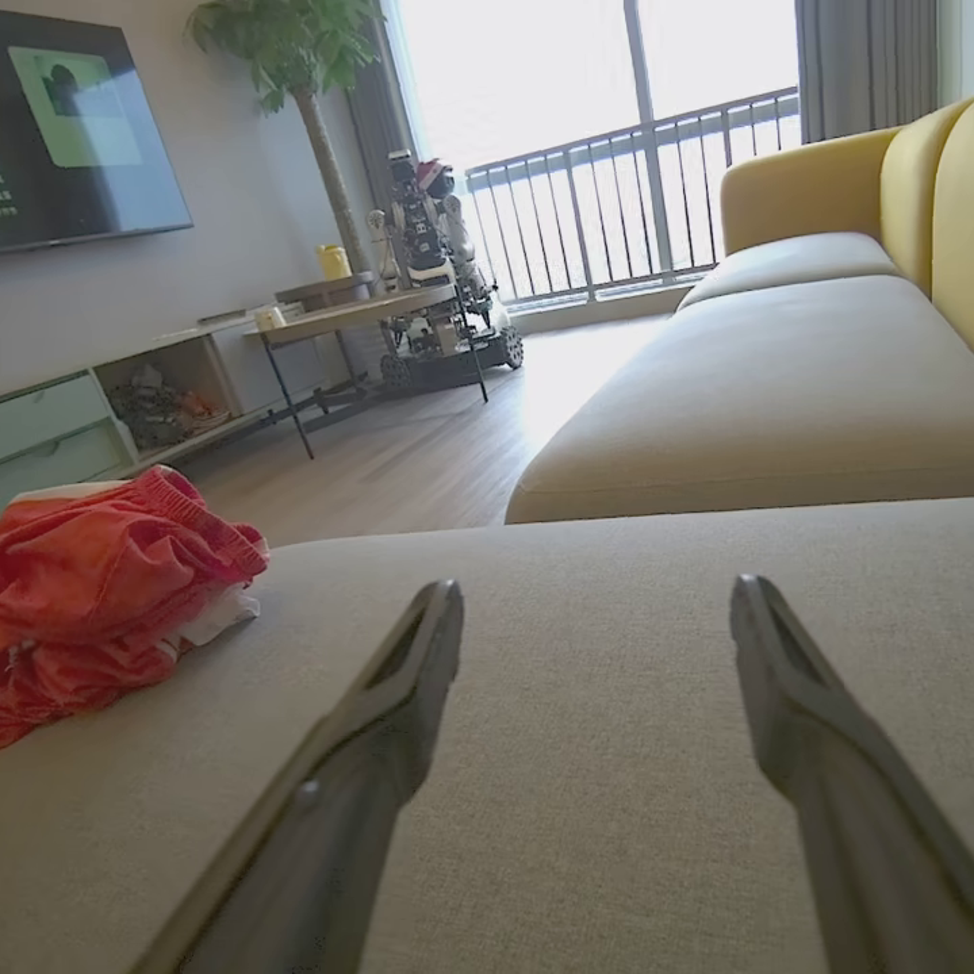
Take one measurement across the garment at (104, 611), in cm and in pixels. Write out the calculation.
Real size ≈ 15.0 cm
Endpoints: (54, 487), (136, 690)
Apparent size = √((136 - 54)² + (690 - 487)²) = 219 px
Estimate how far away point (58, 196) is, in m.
2.243
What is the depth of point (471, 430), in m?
2.415
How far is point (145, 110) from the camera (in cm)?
254.9
